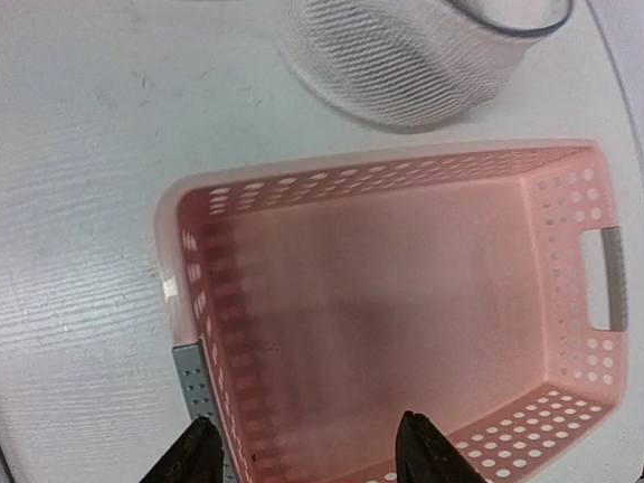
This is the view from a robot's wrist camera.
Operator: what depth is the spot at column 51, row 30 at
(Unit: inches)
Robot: 7.7 in
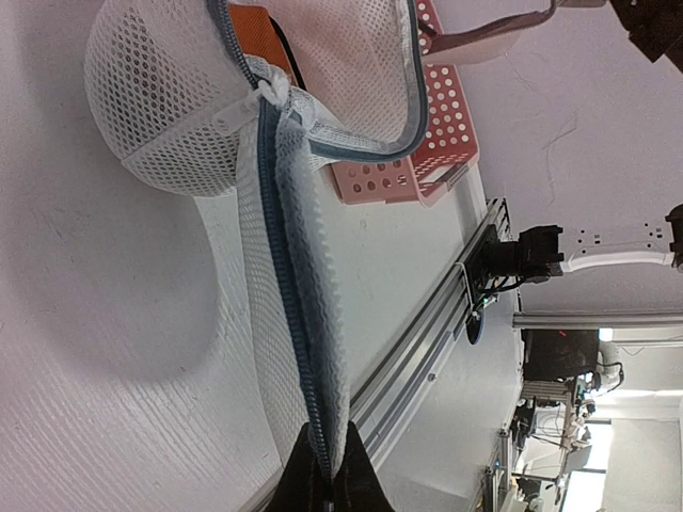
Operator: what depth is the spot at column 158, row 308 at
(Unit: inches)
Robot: 7.8 in
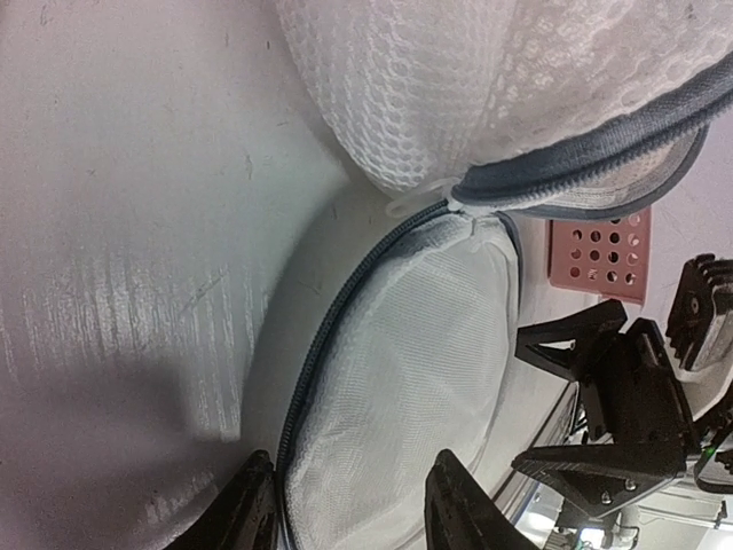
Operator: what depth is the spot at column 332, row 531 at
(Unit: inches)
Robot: 4.2 in
